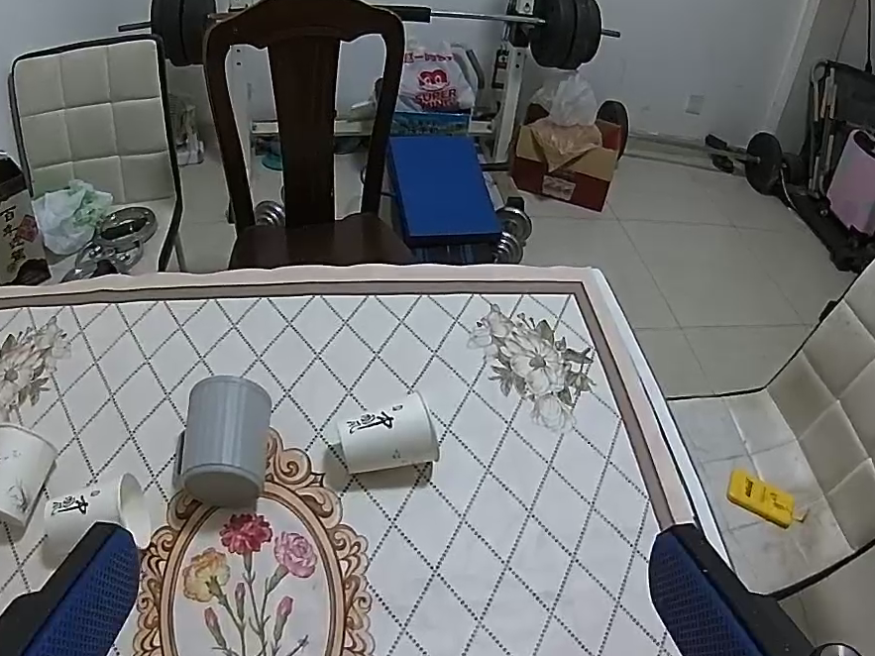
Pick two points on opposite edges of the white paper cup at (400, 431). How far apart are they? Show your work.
Physical span: about 8.9 cm
Edges: (341, 444), (433, 425)
Span in the image = sqrt((433 - 341)^2 + (444 - 425)^2) = 94 px
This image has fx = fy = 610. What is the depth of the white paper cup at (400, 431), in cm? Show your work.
Distance = focal length * physical span / span in the image = 610 * 8.9 / 94 = 57.8 cm
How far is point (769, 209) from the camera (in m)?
2.488
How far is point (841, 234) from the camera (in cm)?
224.3
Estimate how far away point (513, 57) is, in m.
2.064
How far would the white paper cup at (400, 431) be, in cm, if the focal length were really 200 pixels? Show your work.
Distance = focal length * physical span / span in the image = 200 * 8.9 / 94 = 18.9 cm
